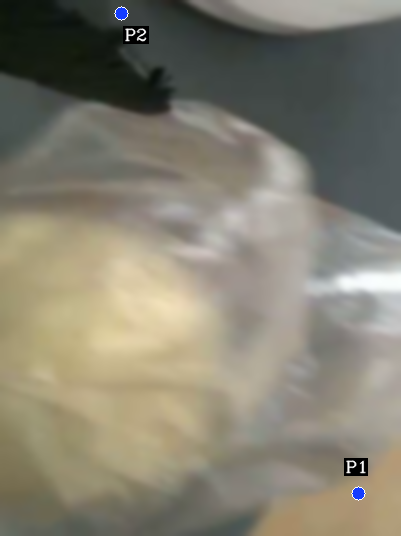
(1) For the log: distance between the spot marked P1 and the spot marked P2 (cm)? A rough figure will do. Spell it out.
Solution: twenty-one centimetres
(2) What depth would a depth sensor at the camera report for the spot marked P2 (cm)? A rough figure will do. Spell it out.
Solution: eighteen centimetres
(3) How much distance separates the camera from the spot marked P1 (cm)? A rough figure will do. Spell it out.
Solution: twenty-four centimetres
